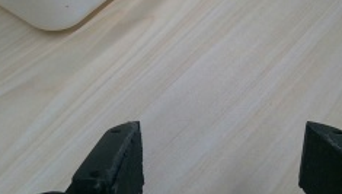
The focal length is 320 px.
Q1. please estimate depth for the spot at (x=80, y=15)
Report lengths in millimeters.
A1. ~212 millimeters

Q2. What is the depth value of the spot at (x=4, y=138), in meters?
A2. ~0.177 meters

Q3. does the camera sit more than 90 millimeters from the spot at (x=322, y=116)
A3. yes

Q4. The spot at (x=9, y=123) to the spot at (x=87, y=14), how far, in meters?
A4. ~0.085 meters

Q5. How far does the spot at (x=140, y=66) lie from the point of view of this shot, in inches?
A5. ~7.9 inches

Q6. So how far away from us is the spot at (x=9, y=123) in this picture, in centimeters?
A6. ~18.3 centimeters

